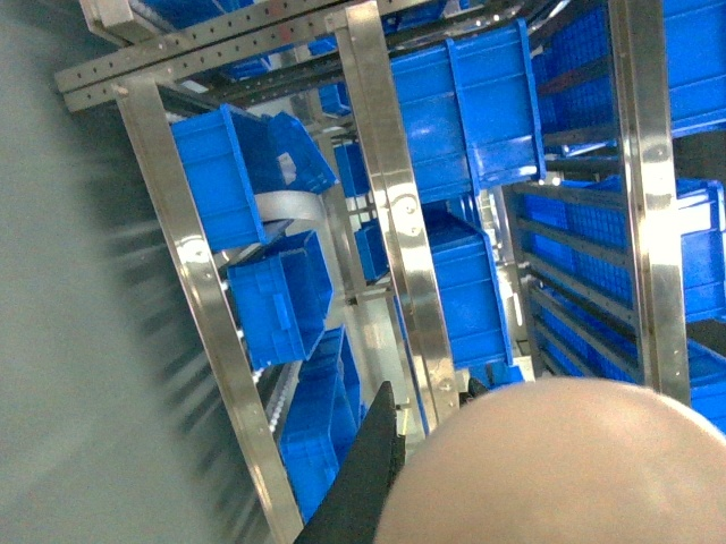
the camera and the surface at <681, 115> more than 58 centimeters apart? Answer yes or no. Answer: Yes
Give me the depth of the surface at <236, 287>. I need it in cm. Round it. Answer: Approx. 127 centimeters
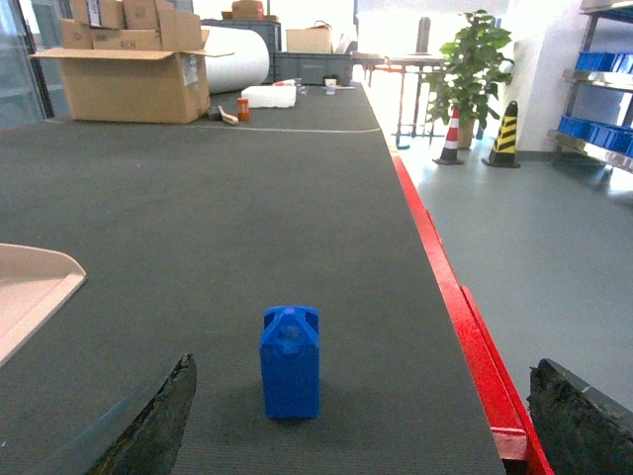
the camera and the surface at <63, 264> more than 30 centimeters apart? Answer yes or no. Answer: Yes
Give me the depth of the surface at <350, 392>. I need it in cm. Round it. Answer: Approx. 36 centimeters
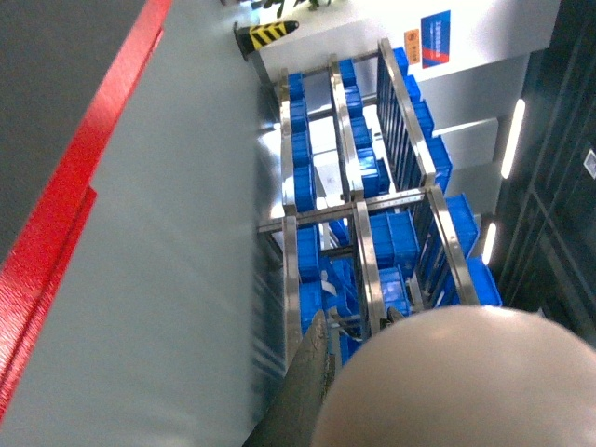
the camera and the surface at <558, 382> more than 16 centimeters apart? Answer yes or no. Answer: No
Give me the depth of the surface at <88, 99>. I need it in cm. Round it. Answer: Approx. 30 centimeters
